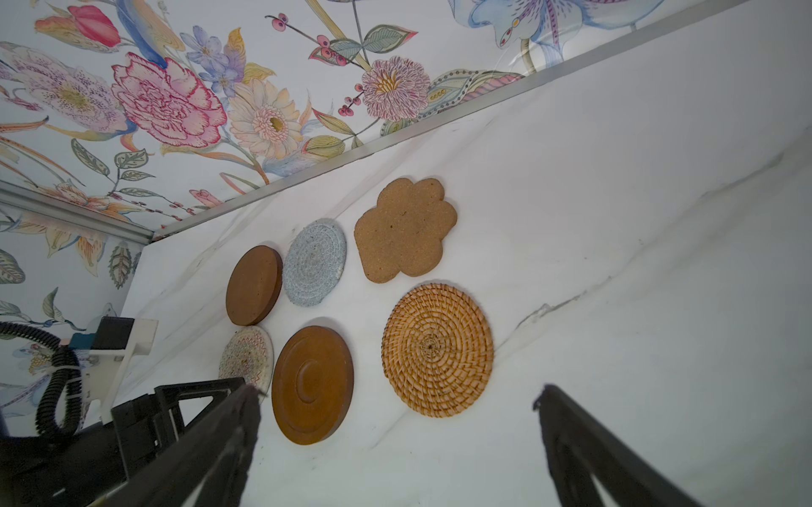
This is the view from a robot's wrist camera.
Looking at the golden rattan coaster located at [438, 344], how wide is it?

My estimate is 4.1 inches.

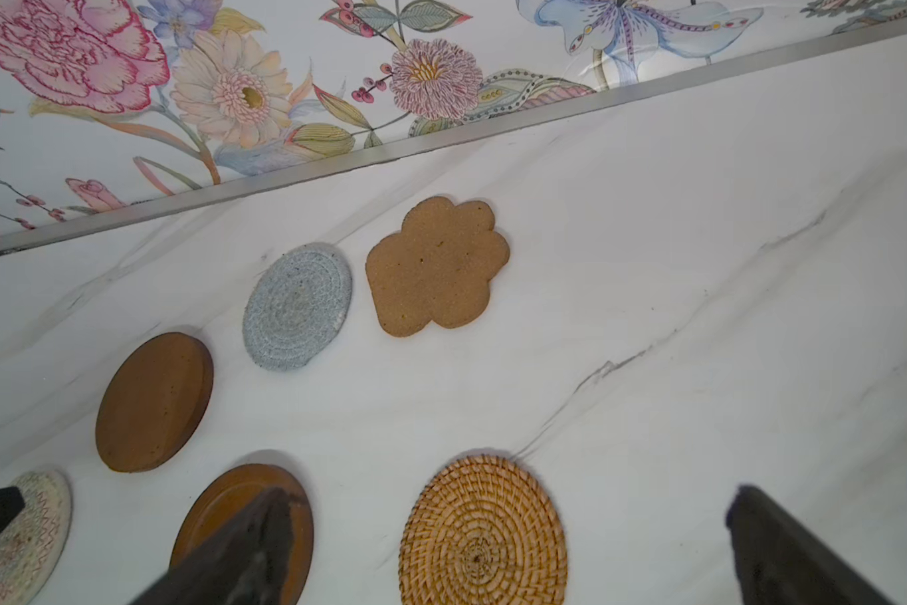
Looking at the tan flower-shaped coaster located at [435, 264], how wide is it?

My estimate is 4.8 inches.

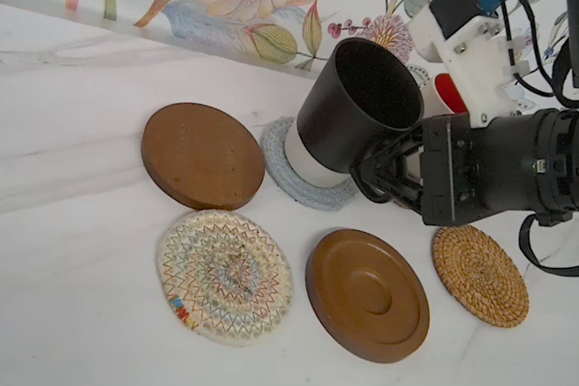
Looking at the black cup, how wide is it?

My estimate is 2.6 inches.

